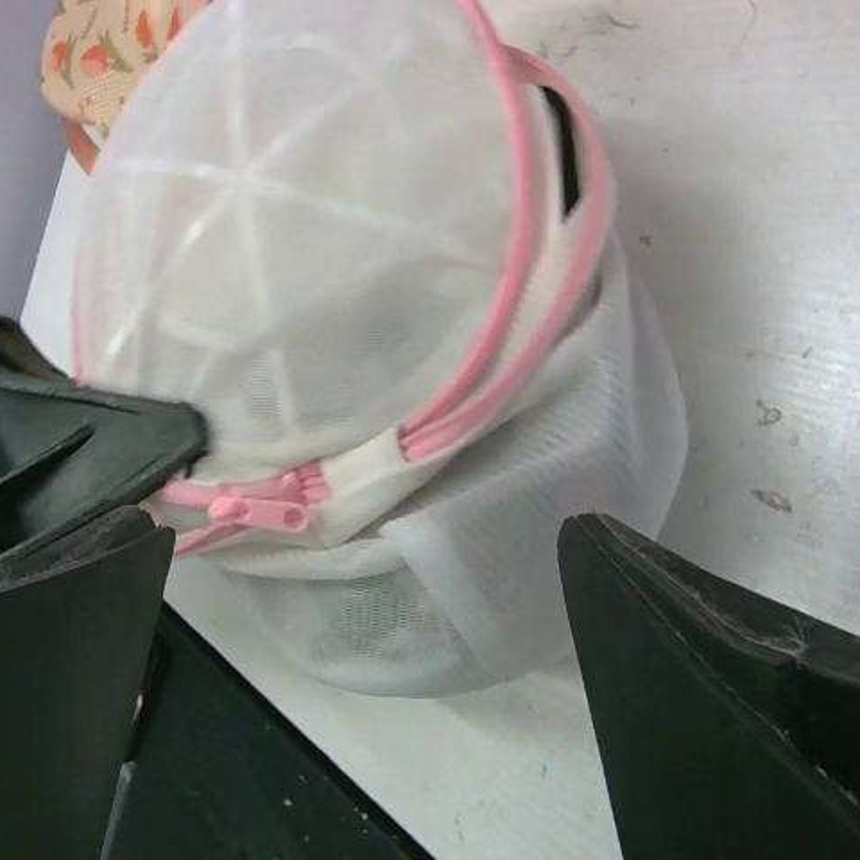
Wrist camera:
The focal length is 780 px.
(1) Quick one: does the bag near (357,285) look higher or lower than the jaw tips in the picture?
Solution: In the picture, the bag near (357,285) appears higher than the jaw tips.
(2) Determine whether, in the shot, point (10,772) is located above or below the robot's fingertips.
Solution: In the shot, point (10,772) is below the robot's fingertips.
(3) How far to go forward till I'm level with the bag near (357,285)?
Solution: About 6.4 centimeters, forward only.
